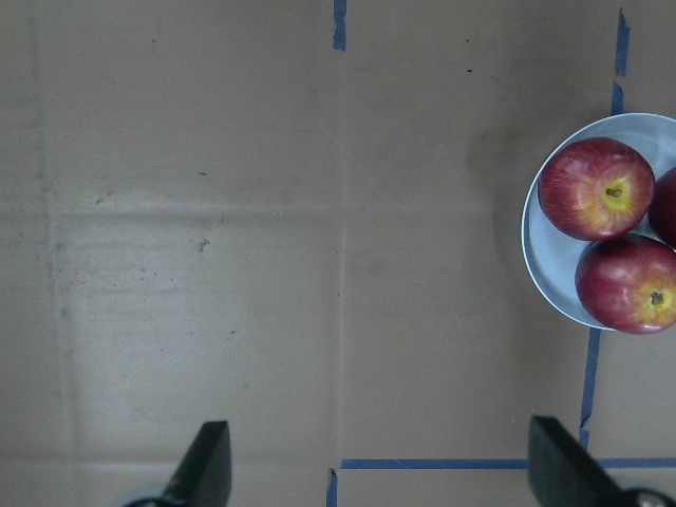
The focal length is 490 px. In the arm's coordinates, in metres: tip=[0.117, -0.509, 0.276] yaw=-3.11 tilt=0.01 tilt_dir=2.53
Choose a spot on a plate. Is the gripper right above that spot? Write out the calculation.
Plate: pixel (552, 252)
Spot straight below the gripper: (352, 288)
Offset right in the image ≈ 0.173 m
Offset up in the image ≈ 0.029 m
Image right, in the arm's axes = (cos(yaw), sin(yaw)) = (cos(-3.11), sin(-3.11)) = (-1.000, -0.032)
Image up, in the arm's axes = (-sin(yaw), cos(yaw)) = (0.032, -1.000)
Move = offset right × image right + offset up × image up = 0.173 × (-1.000, -0.032) + 0.029 × (0.032, -1.000) = (-0.172, -0.035) m
Target = tip + move = (0.117, -0.509) + (-0.172, -0.035) = (-0.055, -0.544) m
Distance to move = √((-0.172)² + (-0.035)²) = 0.176 m
Lined up (within 0.02 m)? 0.176 ≥ 0.02, so no
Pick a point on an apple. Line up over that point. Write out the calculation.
Apple: pixel (597, 184)
Spot straight below the gripper: (352, 288)
Offset right in the image ≈ 0.176 m
Offset up in the image ≈ 0.085 m
Image right, in the arm's axes = (cos(yaw), sin(yaw)) = (cos(-3.11), sin(-3.11)) = (-1.000, -0.032)
Image up, in the arm's axes = (-sin(yaw), cos(yaw)) = (0.032, -1.000)
Move = offset right × image right + offset up × image up = 0.176 × (-1.000, -0.032) + 0.085 × (0.032, -1.000) = (-0.173, -0.091) m
Target = tip + move = (0.117, -0.509) + (-0.173, -0.091) = (-0.056, -0.600) m
Distance to move = √((-0.173)² + (-0.091)²) = 0.195 m
Lined up already (within 0.02 m)? 0.195 ≥ 0.02, so no
